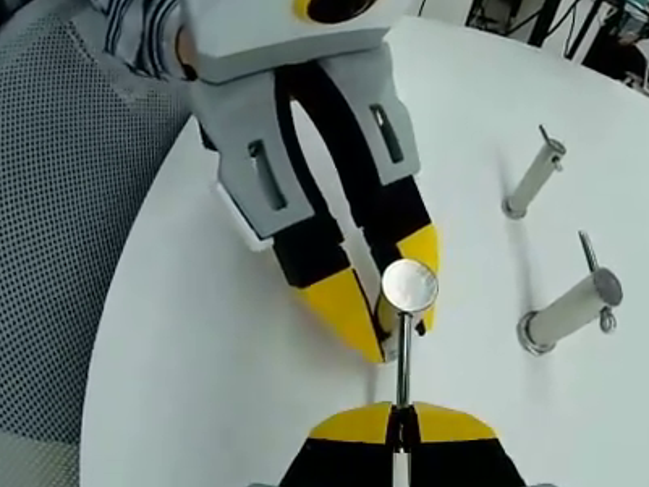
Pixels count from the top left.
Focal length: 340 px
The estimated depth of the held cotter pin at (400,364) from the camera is 116 millimetres.
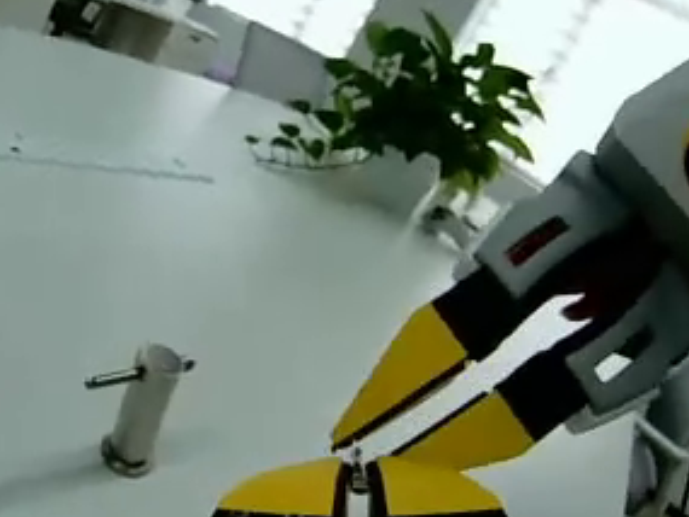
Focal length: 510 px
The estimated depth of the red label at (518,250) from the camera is 157 millimetres.
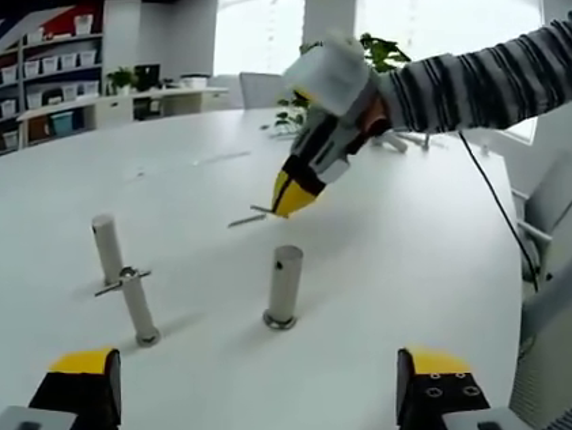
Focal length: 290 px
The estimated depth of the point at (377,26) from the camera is 2236 millimetres.
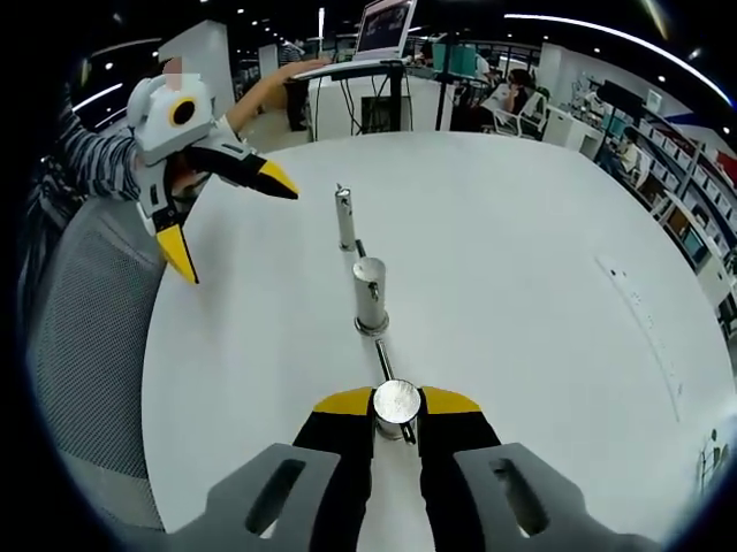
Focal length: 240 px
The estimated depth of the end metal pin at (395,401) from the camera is 96 millimetres.
